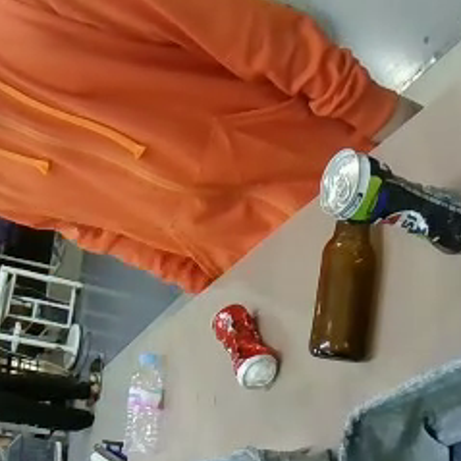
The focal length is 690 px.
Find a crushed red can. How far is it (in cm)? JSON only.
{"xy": [253, 357], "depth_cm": 81.2}
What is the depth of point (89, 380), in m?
5.265
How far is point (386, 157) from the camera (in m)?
0.710
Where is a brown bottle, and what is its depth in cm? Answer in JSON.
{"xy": [348, 259], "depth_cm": 67.4}
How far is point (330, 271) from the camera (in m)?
0.681
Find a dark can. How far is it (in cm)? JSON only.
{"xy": [361, 191], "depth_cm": 51.7}
